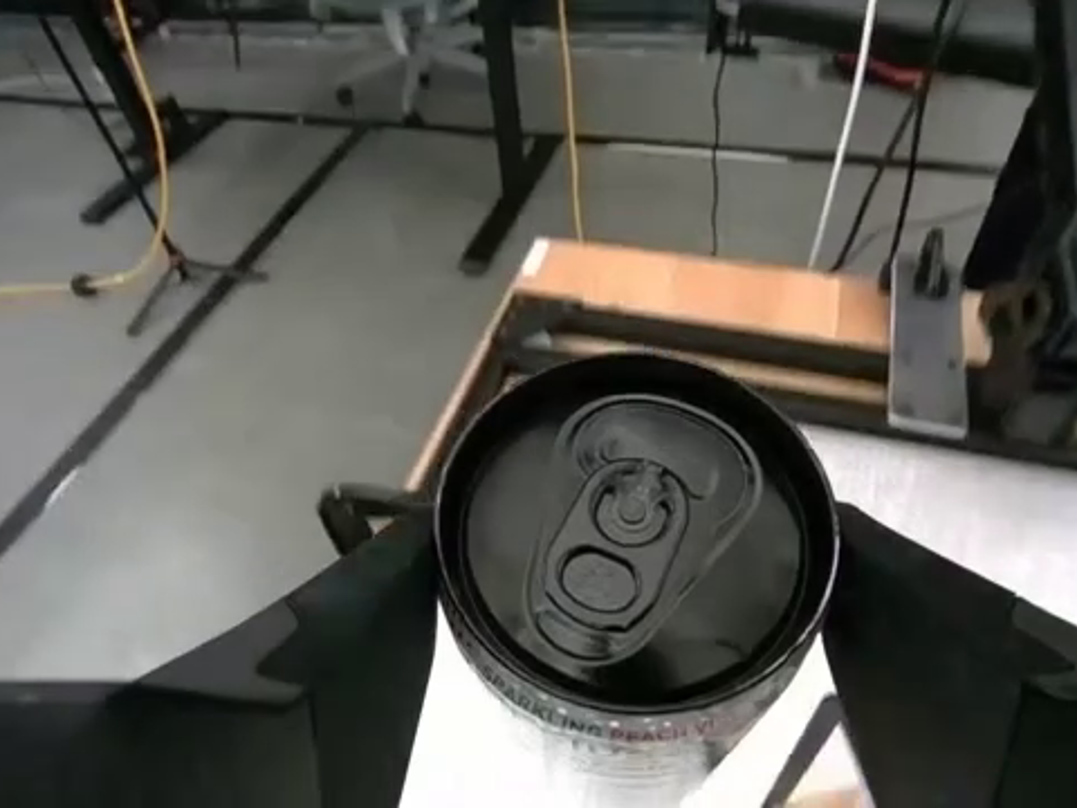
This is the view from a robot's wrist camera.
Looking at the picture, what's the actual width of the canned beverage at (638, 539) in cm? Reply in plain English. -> The real-world width of the canned beverage at (638, 539) is close to 5.3 cm.
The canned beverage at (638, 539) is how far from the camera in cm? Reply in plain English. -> The depth at the canned beverage at (638, 539) is 9.9 cm.
